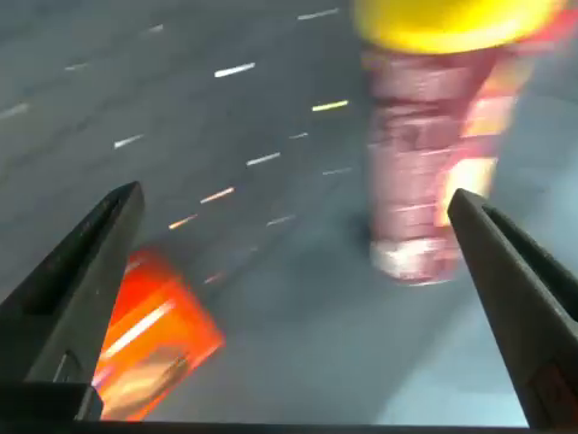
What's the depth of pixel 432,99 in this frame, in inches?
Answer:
About 7.7 inches
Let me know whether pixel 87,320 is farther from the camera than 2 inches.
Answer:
Yes
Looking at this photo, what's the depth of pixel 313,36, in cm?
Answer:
About 27.8 centimeters
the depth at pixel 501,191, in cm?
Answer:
About 37.4 centimeters
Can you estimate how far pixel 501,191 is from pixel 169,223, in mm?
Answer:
About 300 millimeters
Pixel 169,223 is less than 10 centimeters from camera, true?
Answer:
No
